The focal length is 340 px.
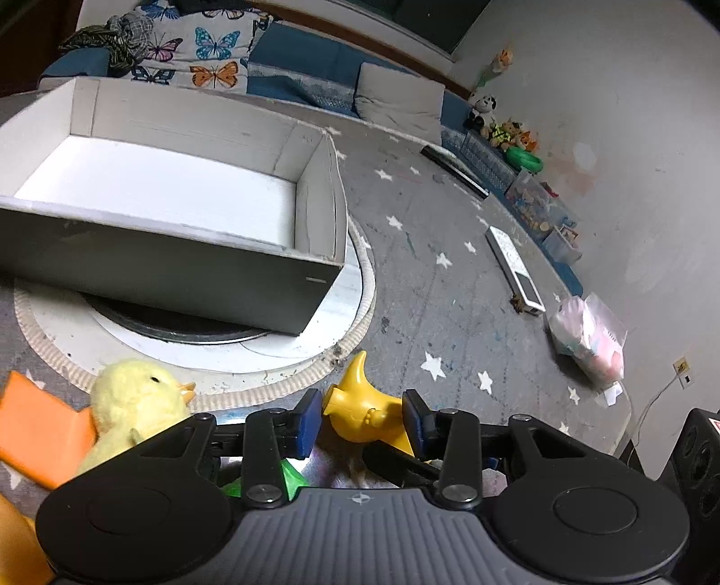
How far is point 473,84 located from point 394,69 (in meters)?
0.964

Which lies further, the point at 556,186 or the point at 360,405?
the point at 556,186

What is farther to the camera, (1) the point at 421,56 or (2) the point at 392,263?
(1) the point at 421,56

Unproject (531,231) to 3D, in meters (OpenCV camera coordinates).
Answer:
(0.974, -0.494, 1.709)

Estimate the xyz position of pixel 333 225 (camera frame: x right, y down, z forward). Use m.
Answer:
(-0.019, -0.059, 0.209)

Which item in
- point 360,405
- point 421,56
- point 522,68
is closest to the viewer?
point 360,405

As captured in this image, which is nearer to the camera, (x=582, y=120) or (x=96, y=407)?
(x=96, y=407)

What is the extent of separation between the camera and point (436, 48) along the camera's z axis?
2.144m

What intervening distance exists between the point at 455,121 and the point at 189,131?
2.336m

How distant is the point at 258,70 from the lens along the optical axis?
4.327ft

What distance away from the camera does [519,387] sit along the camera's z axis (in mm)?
300

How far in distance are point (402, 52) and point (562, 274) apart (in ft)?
6.281

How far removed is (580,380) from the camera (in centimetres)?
37.5

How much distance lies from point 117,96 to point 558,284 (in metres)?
0.697

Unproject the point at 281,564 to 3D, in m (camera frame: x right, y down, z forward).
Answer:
(-0.013, 0.040, 0.042)

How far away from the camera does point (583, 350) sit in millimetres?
334

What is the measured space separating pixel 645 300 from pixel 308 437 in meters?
2.108

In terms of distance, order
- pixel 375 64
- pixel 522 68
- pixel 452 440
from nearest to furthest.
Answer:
1. pixel 452 440
2. pixel 375 64
3. pixel 522 68

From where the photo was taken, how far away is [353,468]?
18.0cm

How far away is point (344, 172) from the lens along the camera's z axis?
0.394 m

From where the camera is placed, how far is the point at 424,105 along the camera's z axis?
1.736m

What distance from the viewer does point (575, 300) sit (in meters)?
0.373

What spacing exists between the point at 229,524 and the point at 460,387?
0.777ft
